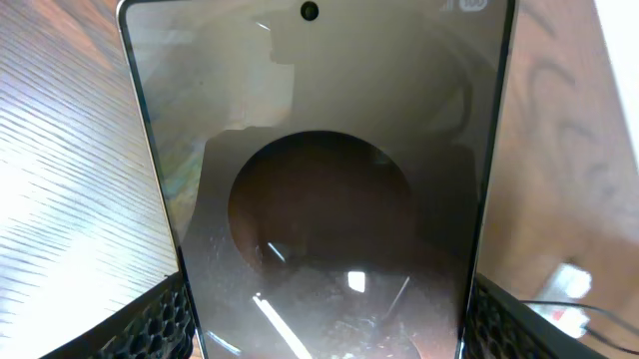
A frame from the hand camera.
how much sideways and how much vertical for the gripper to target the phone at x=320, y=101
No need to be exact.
Right by 0 inches and up by 2 inches
